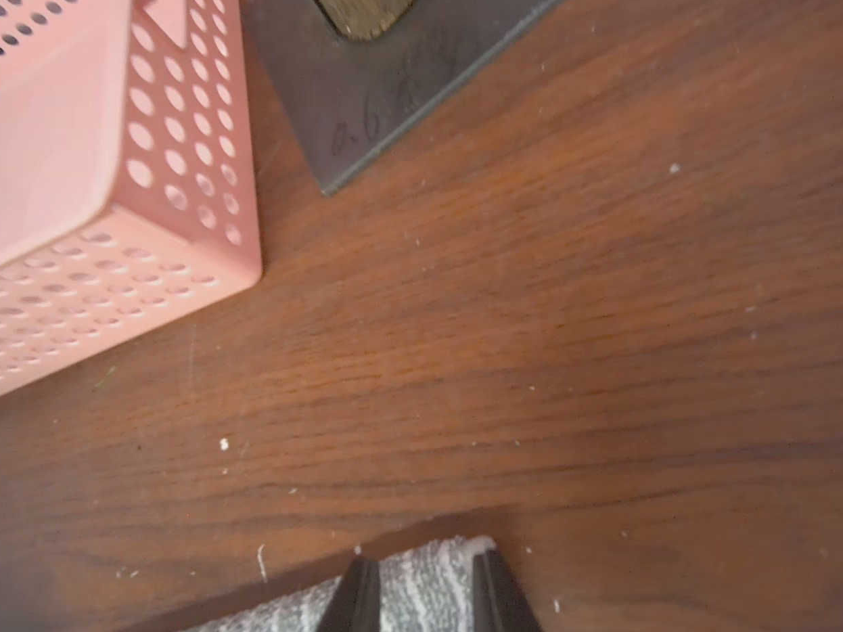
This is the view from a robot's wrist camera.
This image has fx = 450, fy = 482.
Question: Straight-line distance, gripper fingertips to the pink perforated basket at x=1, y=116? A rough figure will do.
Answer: Close to 441 mm.

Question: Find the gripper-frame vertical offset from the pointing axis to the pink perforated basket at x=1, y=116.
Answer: Move the gripper 63 mm up.

